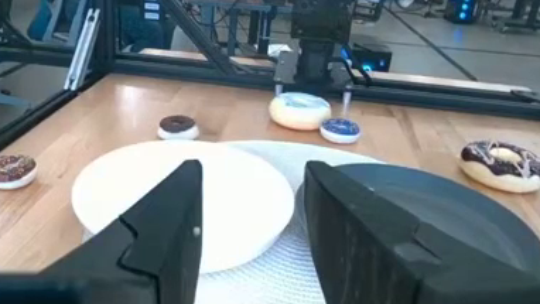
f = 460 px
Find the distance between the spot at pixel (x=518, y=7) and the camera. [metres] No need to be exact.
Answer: 4.25 metres
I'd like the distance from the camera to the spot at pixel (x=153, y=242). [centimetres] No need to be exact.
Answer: 7 centimetres
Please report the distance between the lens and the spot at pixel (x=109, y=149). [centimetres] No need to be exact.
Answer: 50 centimetres
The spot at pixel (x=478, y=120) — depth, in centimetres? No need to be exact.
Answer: 72 centimetres
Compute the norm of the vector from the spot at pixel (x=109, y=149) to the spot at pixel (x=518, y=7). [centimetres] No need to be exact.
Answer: 460 centimetres
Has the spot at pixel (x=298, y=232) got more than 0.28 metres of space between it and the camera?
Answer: yes
